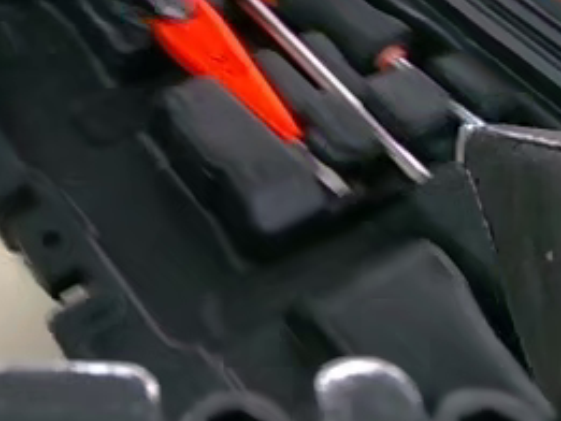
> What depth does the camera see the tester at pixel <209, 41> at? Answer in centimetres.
24.0 centimetres
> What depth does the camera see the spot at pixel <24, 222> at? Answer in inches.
7.6 inches
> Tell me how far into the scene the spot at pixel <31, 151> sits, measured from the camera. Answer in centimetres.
22.1 centimetres
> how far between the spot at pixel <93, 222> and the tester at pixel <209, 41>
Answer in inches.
2.6 inches
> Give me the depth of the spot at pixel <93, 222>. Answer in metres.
0.206 metres
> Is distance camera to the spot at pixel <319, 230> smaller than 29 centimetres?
yes
